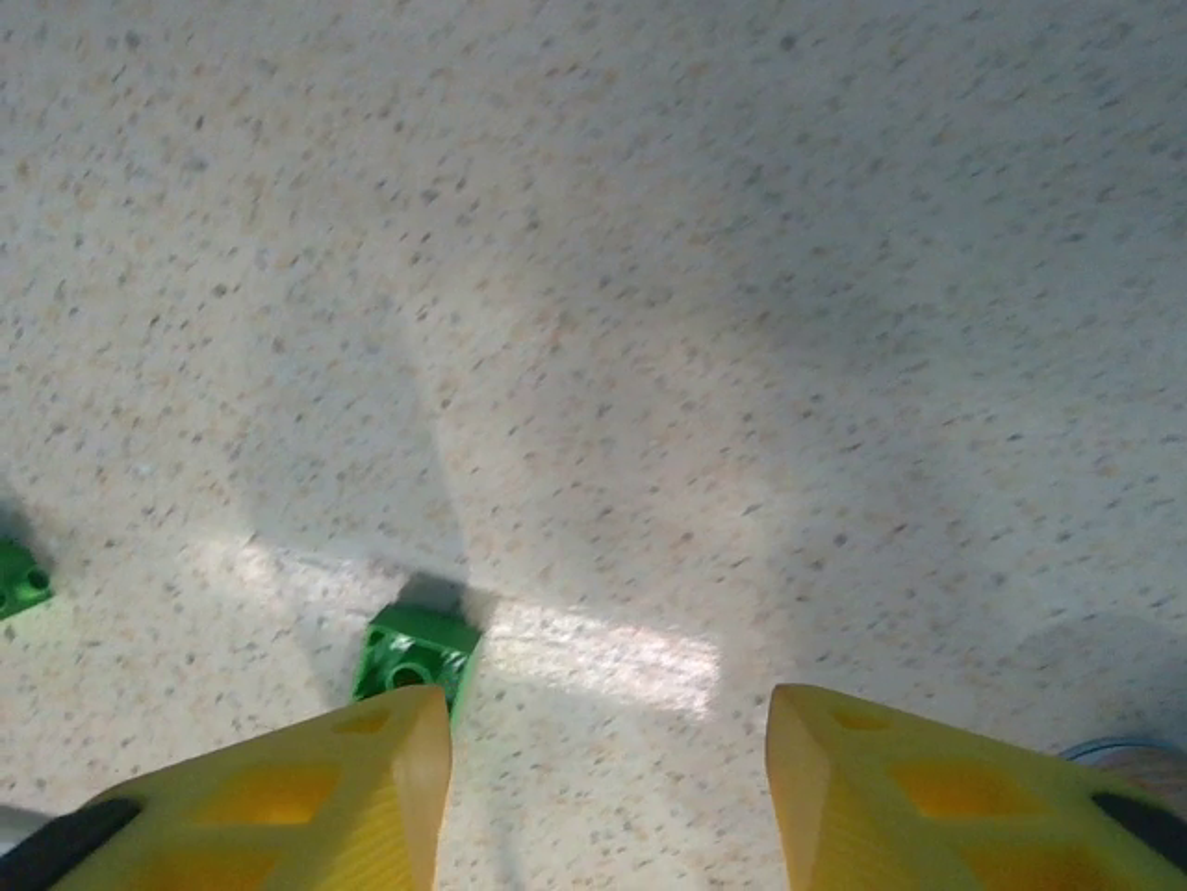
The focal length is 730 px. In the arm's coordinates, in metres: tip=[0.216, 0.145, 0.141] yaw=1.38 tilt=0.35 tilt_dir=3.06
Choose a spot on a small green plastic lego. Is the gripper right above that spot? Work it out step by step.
Small green plastic lego: pixel (23, 580)
Going straight down, the gripper lands at: (622, 518)
Error right in the image ≈ -0.187 m
Error up in the image ≈ -0.017 m
Image right, in the arm's axes = (cos(yaw), sin(yaw)) = (cos(1.38), sin(1.38)) = (0.190, 0.982)
Image up, in the arm's axes = (-sin(yaw), cos(yaw)) = (-0.982, 0.190)
Move = error right × image right + error up × image up = -0.187 × (0.190, 0.982) + (-0.017) × (-0.982, 0.190) = (-0.019, -0.187) m
Target = tip + move = (0.216, 0.145) + (-0.019, -0.187) = (0.197, -0.042) m
Length of the move = √((-0.019)² + (-0.187)²) = 0.188 m
Lined up (within 0.02 m)? 0.188 ≥ 0.02, so no
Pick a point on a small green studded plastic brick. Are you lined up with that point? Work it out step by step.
Small green studded plastic brick: pixel (414, 645)
Going straight down, the gripper lands at: (622, 518)
Error right in the image ≈ -0.062 m
Error up in the image ≈ -0.034 m
Image right, in the arm's axes = (cos(yaw), sin(yaw)) = (cos(1.38), sin(1.38)) = (0.190, 0.982)
Image up, in the arm's axes = (-sin(yaw), cos(yaw)) = (-0.982, 0.190)
Move = error right × image right + error up × image up = -0.062 × (0.190, 0.982) + (-0.034) × (-0.982, 0.190) = (0.022, -0.067) m
Target = tip + move = (0.216, 0.145) + (0.022, -0.067) = (0.238, 0.078) m
Length of the move = √(0.022² + (-0.067)²) = 0.071 m
Lined up (within 0.02 m)? 0.071 ≥ 0.02, so no
